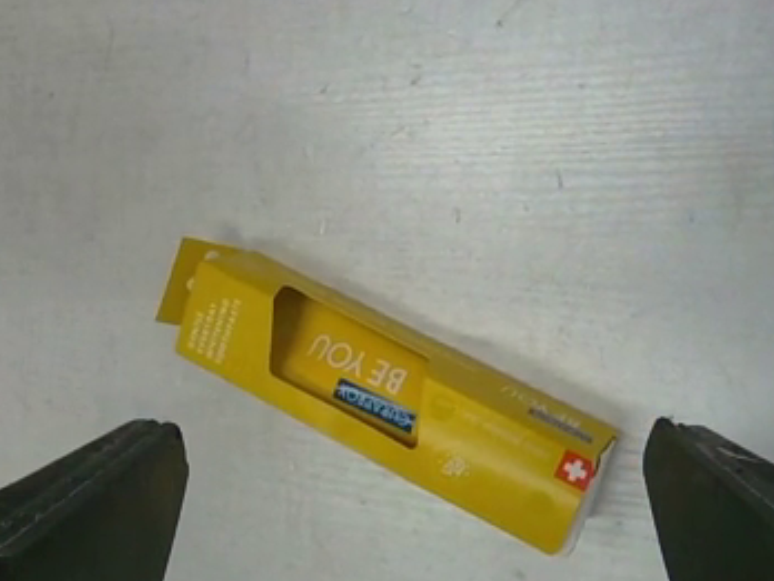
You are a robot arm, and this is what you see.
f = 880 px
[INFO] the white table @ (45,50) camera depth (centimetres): 37.9
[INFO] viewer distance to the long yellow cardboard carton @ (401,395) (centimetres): 30.0
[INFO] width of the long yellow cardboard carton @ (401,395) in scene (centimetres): 4.7
